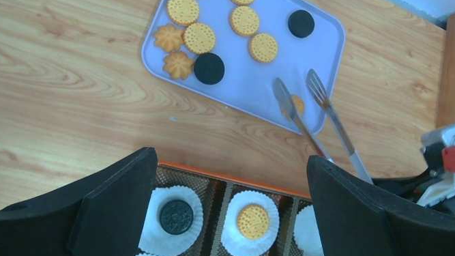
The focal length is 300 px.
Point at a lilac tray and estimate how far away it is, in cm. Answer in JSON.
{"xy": [243, 91], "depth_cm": 45.8}
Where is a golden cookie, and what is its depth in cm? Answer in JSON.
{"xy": [183, 9], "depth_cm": 42.9}
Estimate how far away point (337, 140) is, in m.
0.509
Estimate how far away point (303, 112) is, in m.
0.489
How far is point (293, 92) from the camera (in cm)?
48.7
